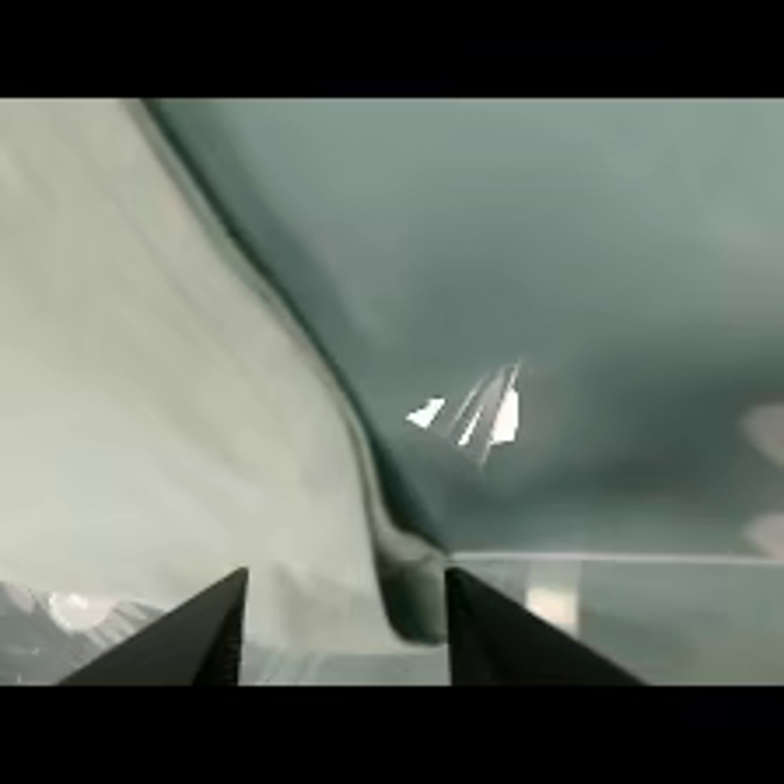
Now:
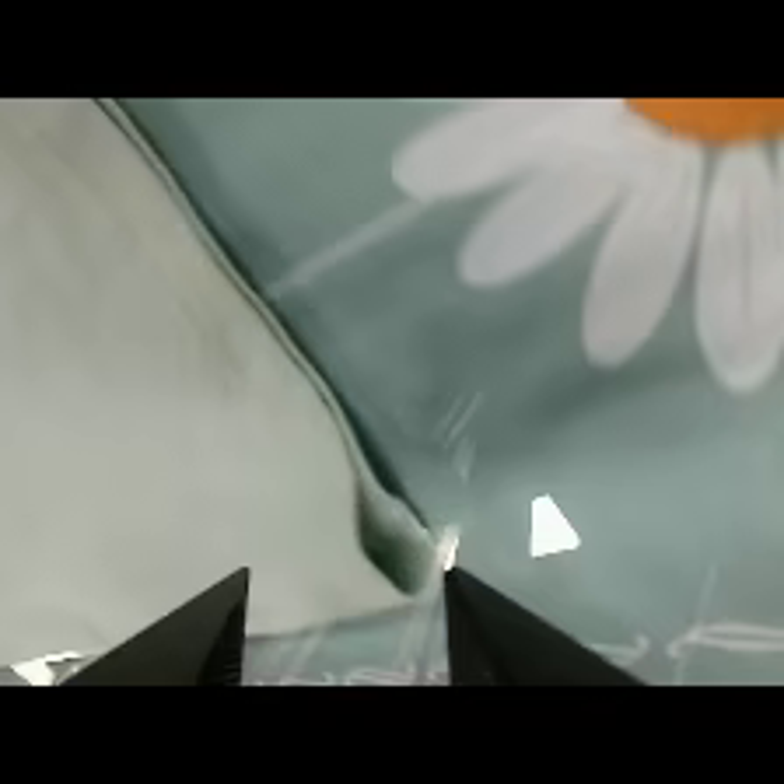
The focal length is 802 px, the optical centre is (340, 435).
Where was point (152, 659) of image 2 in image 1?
on the gripper
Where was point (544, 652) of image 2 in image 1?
on the gripper
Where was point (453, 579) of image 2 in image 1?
on the gripper
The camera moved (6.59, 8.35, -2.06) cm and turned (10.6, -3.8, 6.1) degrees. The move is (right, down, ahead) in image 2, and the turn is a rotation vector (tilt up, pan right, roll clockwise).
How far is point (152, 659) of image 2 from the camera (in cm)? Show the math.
Same point in image 1: it moves with the camera, so can't triangulate
Depth by eye ≈ 13.9 cm
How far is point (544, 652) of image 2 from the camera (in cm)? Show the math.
Same point in image 1: it moves with the camera, so can't triangulate
Depth by eye ≈ 14.3 cm
